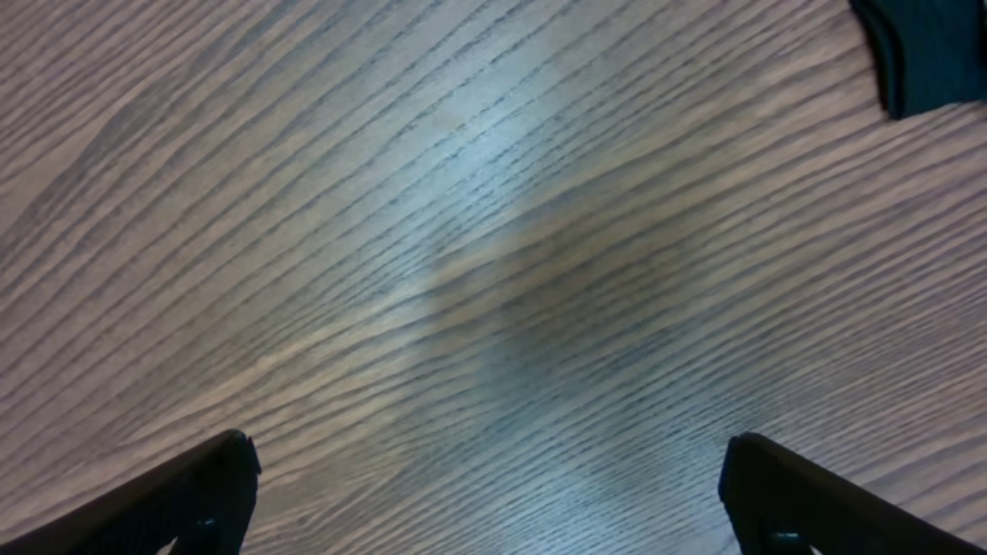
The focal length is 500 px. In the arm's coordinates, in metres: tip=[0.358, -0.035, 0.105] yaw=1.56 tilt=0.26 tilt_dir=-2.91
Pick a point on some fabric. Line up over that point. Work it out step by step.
Fabric: at (922, 31)
Going straight down, the gripper lands at: (507, 312)
Gap right in the picture ~ 0.142 m
Gap up in the picture ~ 0.105 m
Picture right, in the arm's axes = (cos(yaw), sin(yaw)) = (cos(1.56), sin(1.56)) = (0.011, 1.000)
Picture up, in the arm's axes = (-sin(yaw), cos(yaw)) = (-1.000, 0.011)
Move = gap right * picture right + gap up * picture up = 0.142 * (0.011, 1.000) + 0.105 * (-1.000, 0.011) = (-0.103, 0.143) m
Goal = tip + move = (0.358, -0.035) + (-0.103, 0.143) = (0.255, 0.108) m
Length of the move = sqrt((-0.103)**2 + 0.143**2) = 0.176 m
Lined up to begin with (within 0.02 m)? 0.176 >= 0.02, so no
